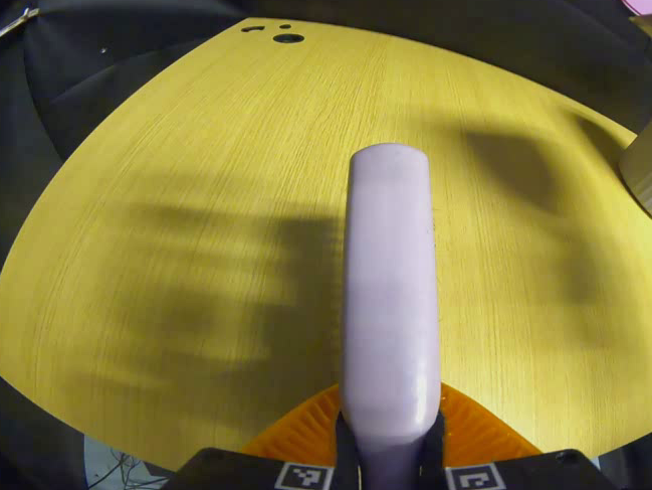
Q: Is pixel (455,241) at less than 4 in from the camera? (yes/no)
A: no
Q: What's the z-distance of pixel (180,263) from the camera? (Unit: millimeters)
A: approx. 220 mm
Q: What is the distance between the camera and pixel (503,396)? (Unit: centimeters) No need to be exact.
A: approx. 18 cm
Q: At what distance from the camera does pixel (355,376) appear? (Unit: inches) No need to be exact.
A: approx. 4 in
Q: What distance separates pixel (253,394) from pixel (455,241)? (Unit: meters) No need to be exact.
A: approx. 0.20 m
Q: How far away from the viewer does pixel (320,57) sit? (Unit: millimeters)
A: approx. 405 mm
